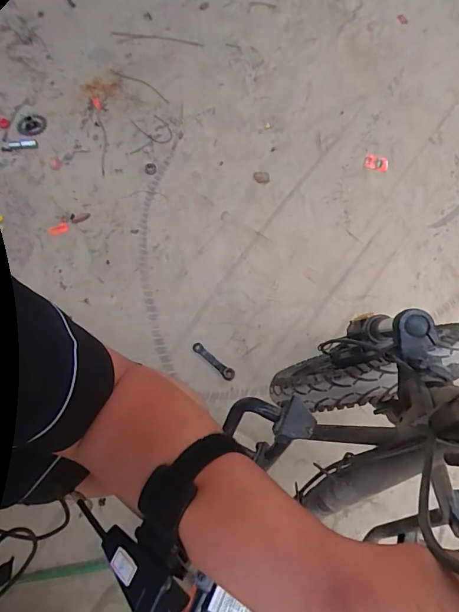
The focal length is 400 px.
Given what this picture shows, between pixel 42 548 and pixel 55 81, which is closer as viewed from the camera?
pixel 42 548

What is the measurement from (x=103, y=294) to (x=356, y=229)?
2.286 feet

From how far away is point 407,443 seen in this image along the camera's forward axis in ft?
1.19

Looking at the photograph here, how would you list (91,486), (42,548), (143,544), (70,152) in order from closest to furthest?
(143,544)
(91,486)
(42,548)
(70,152)

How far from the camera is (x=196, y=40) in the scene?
4.058 ft

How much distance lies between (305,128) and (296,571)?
50.68 inches

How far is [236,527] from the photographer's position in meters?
0.25

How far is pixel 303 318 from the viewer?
1012 mm

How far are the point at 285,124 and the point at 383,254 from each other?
486 mm

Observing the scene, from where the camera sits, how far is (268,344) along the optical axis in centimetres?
98.7

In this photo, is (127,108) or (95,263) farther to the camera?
(127,108)

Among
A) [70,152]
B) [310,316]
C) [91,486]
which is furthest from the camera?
[70,152]

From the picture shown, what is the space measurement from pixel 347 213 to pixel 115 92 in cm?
75.5

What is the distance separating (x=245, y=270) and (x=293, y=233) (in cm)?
17.3

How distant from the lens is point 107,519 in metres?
0.82

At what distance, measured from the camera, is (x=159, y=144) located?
1.15 metres

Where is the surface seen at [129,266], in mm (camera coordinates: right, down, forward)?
(-256, -100, 1030)

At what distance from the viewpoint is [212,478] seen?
27.1cm

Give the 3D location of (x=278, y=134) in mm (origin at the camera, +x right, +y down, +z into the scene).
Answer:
(144, -506, 1189)

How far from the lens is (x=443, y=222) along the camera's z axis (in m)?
1.13

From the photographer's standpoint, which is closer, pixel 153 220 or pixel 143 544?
pixel 143 544

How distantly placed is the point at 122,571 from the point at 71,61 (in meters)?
1.38

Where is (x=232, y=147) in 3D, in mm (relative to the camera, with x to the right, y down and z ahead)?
(8, -461, 1174)
